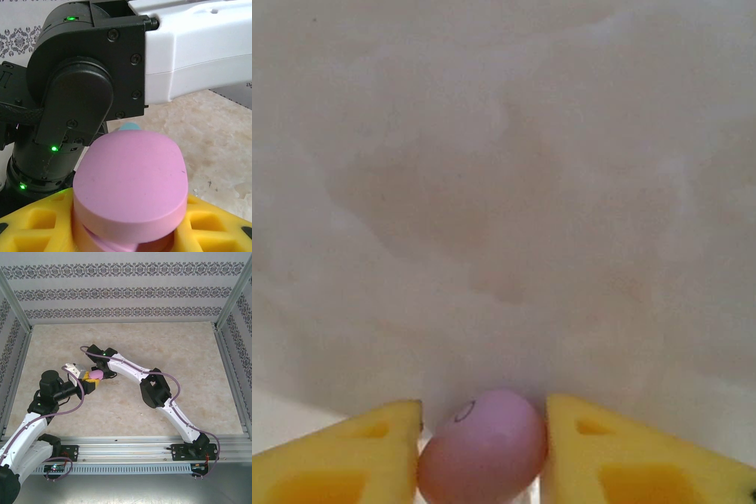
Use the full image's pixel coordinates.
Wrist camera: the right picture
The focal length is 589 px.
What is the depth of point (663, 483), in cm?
7.1
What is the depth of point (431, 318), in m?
0.093
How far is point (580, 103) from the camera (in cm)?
8.2
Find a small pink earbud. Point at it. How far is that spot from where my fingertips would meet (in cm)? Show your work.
Where the fingertips would meet: at (482, 427), depth ≈ 9.3 cm
Small pink earbud: at (482, 453), depth ≈ 8.3 cm
Ahead = object depth - fingertip depth = 8.3 - 9.3 = -1.0 cm
Right of the fingertips ≈ 0.0 cm
Down from the fingertips ≈ 0.0 cm
Total distance = √(ahead² + right² + down²) = √((-1.0)² + 0.0² + 0.0²) = 1.0 cm
